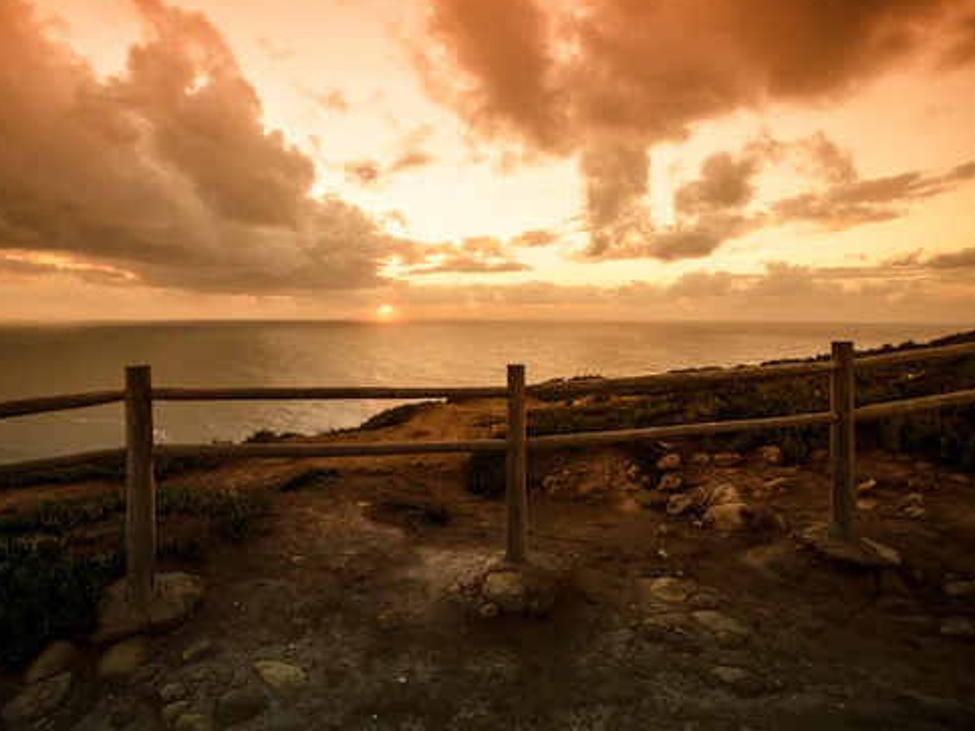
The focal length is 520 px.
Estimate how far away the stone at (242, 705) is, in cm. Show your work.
Endpoints: (215, 715), (266, 695)
True size ≈ 35.9 cm
Size in the image = √((266 - 215)² + (715 - 695)²) = 55 px
Distance = focal length × true size / size in the image = 520 × 35.9 / 55 = 339.4 cm
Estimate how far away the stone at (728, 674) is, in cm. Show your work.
Endpoints: (712, 671), (749, 676)
True size ≈ 26.6 cm
Size in the image = √((749 - 712)² + (676 - 671)²) = 37 px
Distance = focal length × true size / size in the image = 520 × 26.6 / 37 = 373.8 cm
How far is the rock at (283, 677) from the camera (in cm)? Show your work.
Endpoints: (253, 669), (306, 684)
True size ≈ 39.1 cm
Size in the image = √((306 - 253)² + (684 - 669)²) = 55 px
Distance = focal length × true size / size in the image = 520 × 39.1 / 55 = 369.7 cm
